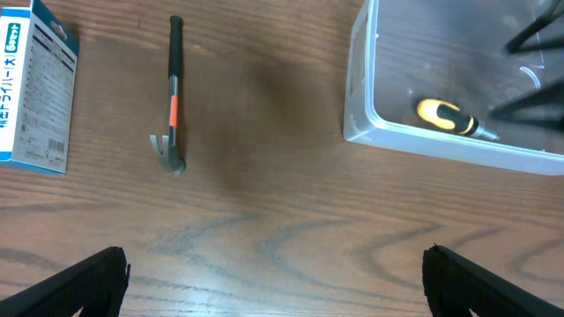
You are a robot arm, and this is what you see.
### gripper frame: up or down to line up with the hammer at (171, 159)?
down

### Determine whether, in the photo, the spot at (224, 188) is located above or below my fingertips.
above

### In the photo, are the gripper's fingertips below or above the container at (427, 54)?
below

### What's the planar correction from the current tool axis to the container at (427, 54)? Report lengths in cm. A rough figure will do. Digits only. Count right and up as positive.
[19, 3]

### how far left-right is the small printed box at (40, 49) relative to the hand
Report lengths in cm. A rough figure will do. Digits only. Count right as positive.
-22

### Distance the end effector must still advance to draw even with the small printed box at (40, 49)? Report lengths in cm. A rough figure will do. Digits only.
20

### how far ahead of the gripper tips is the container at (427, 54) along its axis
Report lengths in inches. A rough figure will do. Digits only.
13

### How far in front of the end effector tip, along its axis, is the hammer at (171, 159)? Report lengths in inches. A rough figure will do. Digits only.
8

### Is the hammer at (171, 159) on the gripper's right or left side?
left

